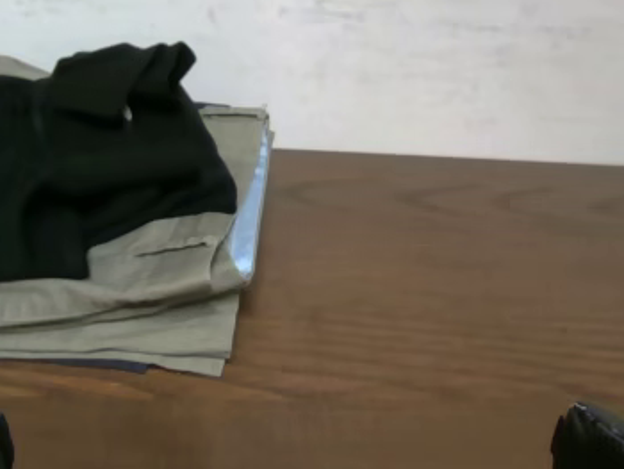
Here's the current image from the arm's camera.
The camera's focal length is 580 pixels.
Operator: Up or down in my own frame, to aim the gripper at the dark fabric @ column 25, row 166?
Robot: Move down.
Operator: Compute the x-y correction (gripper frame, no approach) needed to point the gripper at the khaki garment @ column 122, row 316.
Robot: Go 9.1cm to the left and 11.1cm down.
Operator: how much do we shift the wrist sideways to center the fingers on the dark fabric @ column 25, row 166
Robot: From here, 15.2cm to the left.
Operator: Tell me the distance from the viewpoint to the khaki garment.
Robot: Around 32.1cm.
